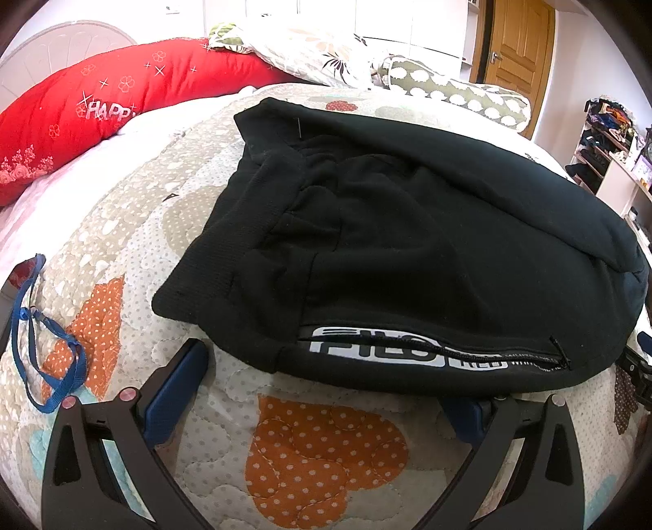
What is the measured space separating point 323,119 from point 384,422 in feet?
0.750

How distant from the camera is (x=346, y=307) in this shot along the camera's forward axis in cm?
9.6

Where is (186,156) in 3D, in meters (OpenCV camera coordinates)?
(-0.138, -0.120, 0.230)

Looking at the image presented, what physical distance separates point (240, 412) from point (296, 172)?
14.5cm

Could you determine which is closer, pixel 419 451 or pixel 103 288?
pixel 419 451

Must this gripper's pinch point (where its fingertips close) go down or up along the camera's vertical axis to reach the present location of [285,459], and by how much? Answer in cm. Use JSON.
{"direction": "down", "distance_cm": 3.5}

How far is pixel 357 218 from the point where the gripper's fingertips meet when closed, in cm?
6.6

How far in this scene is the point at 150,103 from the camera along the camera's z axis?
1.238ft

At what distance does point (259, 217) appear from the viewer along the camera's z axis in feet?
0.414

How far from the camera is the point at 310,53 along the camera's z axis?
405 millimetres

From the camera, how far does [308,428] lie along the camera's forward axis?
0.080 metres

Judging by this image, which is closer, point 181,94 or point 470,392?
point 470,392

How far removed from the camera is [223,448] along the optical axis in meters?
0.073

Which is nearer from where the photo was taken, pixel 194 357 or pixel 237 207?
pixel 194 357

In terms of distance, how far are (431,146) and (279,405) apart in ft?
0.713

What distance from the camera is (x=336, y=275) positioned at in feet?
0.327

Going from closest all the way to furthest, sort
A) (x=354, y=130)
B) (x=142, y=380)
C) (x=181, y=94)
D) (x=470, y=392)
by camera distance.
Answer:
1. (x=470, y=392)
2. (x=142, y=380)
3. (x=354, y=130)
4. (x=181, y=94)

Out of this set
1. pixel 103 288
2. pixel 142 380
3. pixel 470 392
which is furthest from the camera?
pixel 103 288

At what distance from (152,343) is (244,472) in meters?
0.073

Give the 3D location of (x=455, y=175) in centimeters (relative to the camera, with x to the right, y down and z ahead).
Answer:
(11.6, -7.5, 17.2)

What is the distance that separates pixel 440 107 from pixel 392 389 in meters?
0.593

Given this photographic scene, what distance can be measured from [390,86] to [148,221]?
59.1cm

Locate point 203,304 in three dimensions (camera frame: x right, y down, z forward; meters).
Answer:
(-0.044, 0.015, 0.094)

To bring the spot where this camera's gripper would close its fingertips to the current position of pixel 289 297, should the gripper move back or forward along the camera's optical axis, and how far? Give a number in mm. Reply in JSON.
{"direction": "back", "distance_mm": 34}

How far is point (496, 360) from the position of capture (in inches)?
2.87

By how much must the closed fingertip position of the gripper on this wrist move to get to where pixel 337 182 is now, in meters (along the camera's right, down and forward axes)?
(0.016, -0.091, 0.031)

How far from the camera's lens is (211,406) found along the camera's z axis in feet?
0.277
